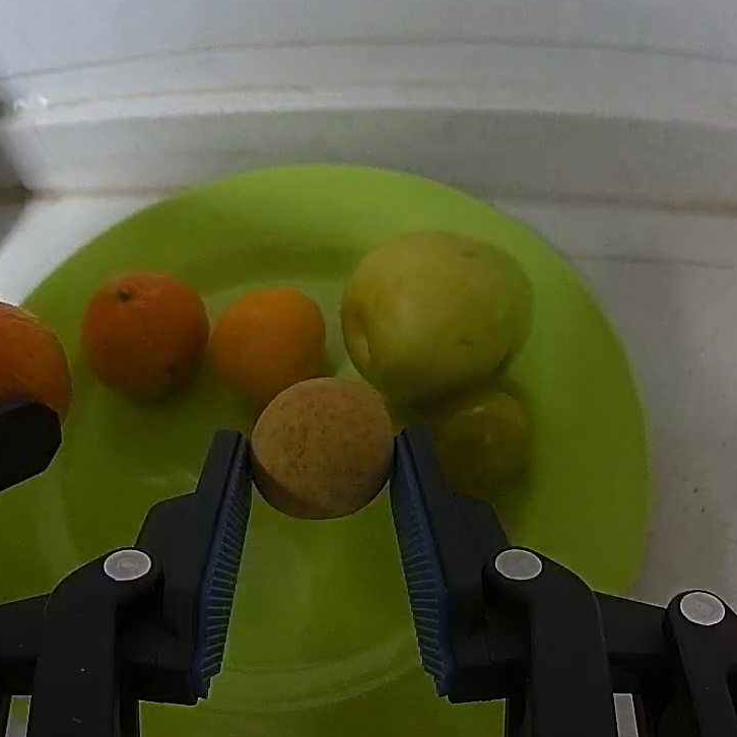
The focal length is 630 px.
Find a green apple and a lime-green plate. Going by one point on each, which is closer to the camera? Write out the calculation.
Green apple: pixel (438, 306), depth ≈ 15.7 cm
Lime-green plate: pixel (324, 718), depth ≈ 12.7 cm
Compare the depths: 12.7 < 15.7
Closer to the camera: lime-green plate
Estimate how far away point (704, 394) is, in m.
0.175
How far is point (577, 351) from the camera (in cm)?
17.4
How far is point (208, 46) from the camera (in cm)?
23.5
